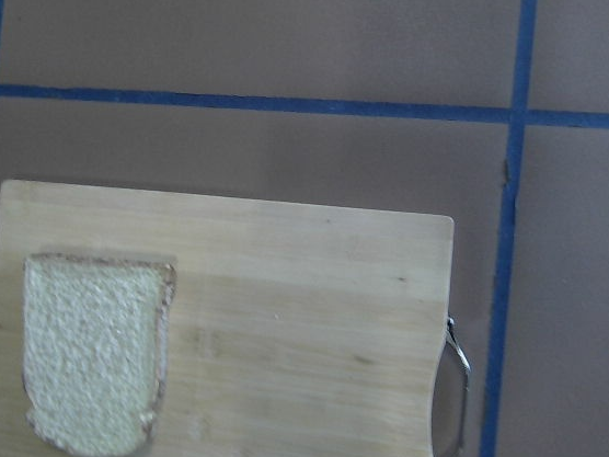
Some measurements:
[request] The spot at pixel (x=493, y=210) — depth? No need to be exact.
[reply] Roughly 0.34 meters.
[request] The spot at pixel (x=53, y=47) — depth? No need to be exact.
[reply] Roughly 0.40 meters.
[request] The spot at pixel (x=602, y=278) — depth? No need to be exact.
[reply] Roughly 0.33 meters.
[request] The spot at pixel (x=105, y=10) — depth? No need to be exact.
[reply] Roughly 0.40 meters.
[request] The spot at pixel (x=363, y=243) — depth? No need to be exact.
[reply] Roughly 0.34 meters.
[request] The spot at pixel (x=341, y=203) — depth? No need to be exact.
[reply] Roughly 0.36 meters.
